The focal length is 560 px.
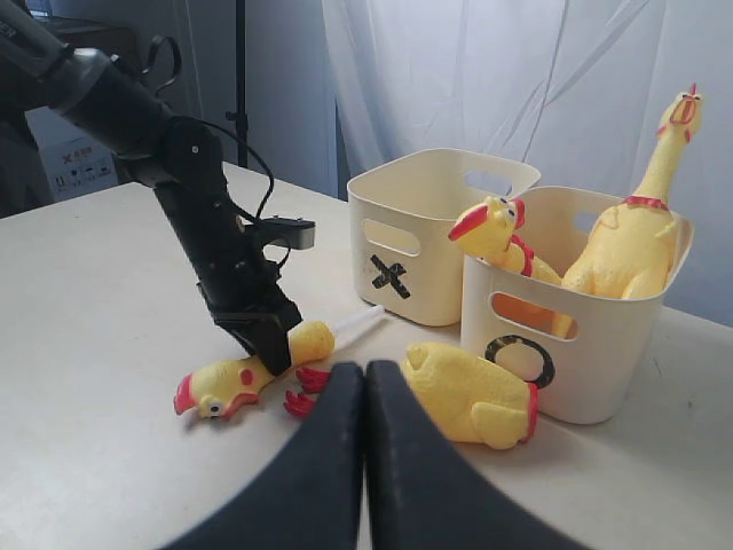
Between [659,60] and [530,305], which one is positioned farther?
[659,60]

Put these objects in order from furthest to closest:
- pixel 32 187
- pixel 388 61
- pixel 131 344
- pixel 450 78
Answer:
pixel 32 187
pixel 388 61
pixel 450 78
pixel 131 344

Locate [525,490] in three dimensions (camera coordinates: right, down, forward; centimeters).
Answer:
(13.1, 19.6, 46.3)

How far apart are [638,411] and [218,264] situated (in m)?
0.419

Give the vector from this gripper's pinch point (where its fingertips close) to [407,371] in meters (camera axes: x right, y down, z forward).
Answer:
(0.036, 0.073, 0.377)

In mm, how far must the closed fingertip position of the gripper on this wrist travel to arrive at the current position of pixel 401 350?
514

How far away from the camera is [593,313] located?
1.520ft

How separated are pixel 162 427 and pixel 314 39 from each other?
102.1 cm

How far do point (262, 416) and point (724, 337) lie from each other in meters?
0.534

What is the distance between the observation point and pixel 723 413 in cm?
54.8

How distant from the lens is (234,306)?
1.658 ft

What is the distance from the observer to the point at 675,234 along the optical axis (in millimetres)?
553

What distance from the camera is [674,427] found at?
20.84 inches

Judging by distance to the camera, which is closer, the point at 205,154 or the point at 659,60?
the point at 205,154

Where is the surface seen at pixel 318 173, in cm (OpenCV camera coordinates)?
(-12.0, -20.2, 147.5)

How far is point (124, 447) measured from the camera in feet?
1.627

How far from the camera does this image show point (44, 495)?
0.450 m

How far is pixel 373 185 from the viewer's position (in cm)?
72.7

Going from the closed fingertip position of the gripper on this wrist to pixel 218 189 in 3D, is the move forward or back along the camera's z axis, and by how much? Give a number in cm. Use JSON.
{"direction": "forward", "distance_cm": 34.3}

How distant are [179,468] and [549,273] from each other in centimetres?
38.1

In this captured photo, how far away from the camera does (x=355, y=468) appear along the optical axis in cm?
8.4

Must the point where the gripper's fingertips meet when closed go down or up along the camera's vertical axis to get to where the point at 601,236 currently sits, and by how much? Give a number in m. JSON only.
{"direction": "up", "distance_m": 0.048}

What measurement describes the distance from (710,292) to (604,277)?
384mm

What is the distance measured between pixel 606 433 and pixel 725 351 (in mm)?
225

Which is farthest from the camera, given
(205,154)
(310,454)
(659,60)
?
(659,60)

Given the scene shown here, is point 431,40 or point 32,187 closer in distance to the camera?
point 431,40

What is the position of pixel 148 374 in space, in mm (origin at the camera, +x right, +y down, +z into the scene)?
(-222, 127, 583)
